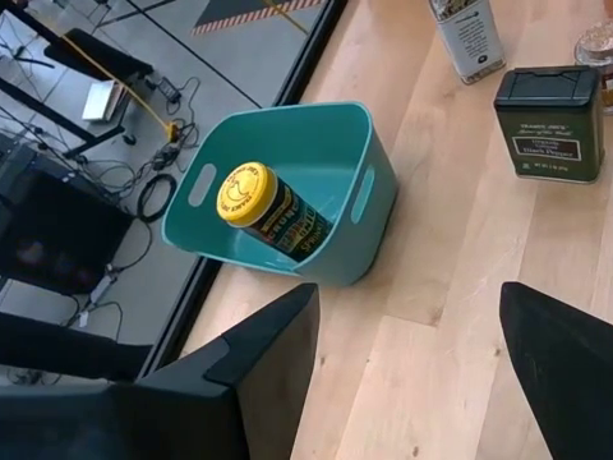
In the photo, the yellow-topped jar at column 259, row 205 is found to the left of the gripper.
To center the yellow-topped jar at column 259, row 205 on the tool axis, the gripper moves 3.4 inches left and 1.0 inches down.
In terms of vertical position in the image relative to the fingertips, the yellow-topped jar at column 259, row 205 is further up.
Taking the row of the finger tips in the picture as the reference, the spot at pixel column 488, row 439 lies below it.
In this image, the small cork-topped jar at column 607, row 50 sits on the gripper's right.
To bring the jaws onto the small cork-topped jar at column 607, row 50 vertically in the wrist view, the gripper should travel 3.0 inches up.
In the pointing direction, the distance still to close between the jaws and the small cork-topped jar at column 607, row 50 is 7.7 inches.
